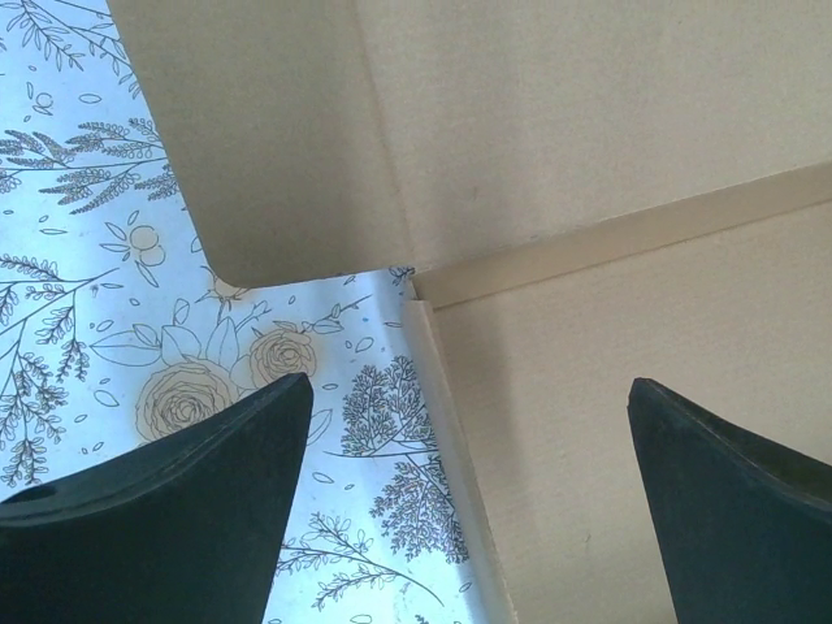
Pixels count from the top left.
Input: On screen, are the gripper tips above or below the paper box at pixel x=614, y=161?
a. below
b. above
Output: a
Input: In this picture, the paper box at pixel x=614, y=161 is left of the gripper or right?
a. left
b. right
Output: b
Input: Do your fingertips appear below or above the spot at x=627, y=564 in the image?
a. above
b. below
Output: a
